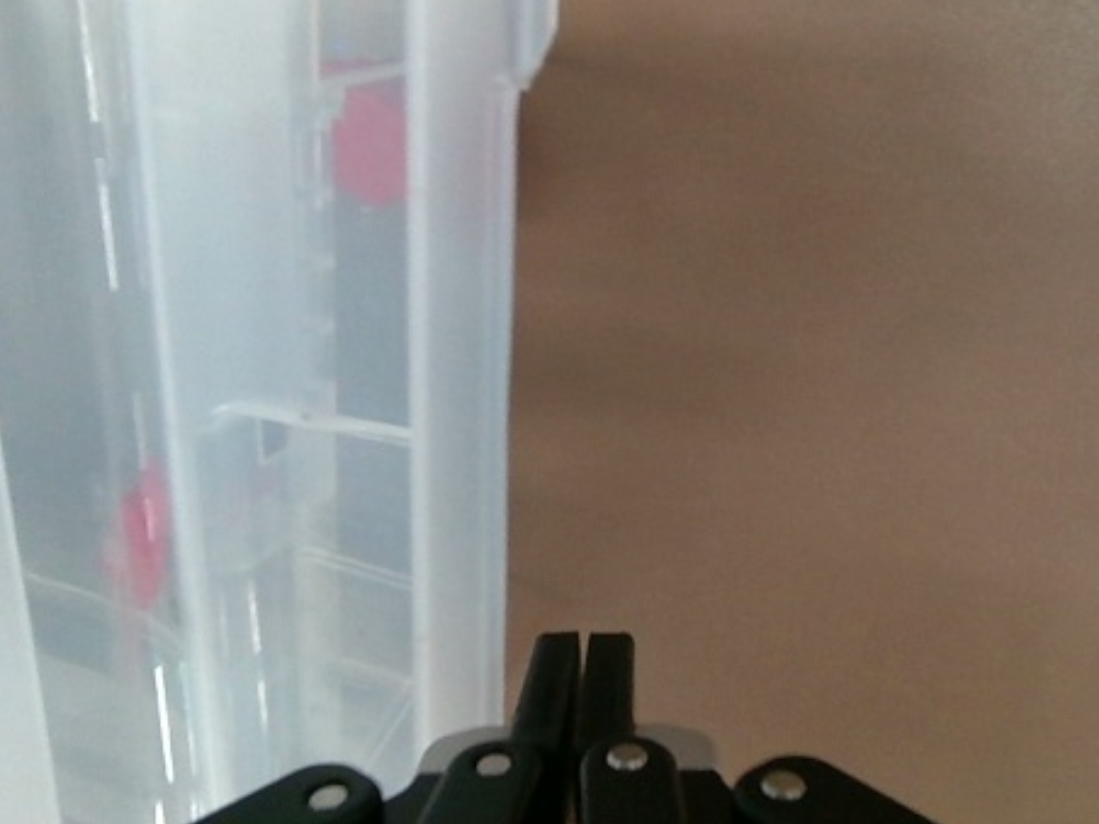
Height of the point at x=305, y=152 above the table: 13.3 cm
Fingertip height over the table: 15.9 cm
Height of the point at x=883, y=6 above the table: 0.0 cm
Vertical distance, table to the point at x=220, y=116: 13.7 cm
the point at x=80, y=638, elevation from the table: 16.7 cm
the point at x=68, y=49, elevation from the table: 14.6 cm
